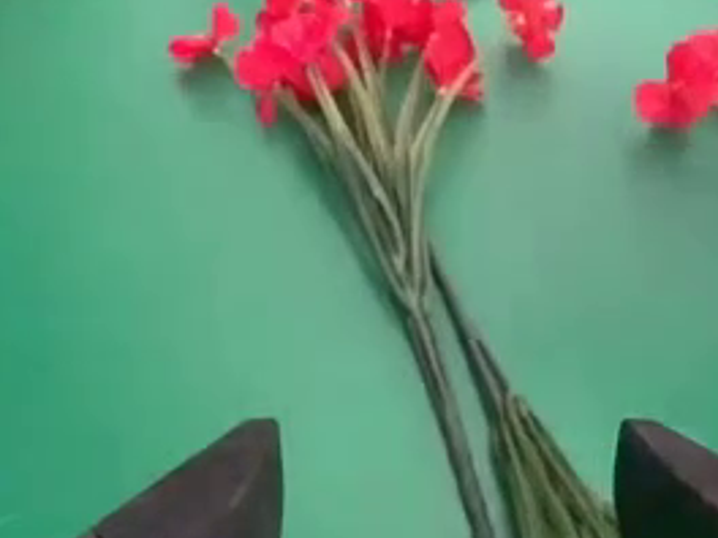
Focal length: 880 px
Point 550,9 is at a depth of 38.0 centimetres.
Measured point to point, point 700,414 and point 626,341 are 3.3 centimetres apart.
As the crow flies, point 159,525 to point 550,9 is 34.7 centimetres.
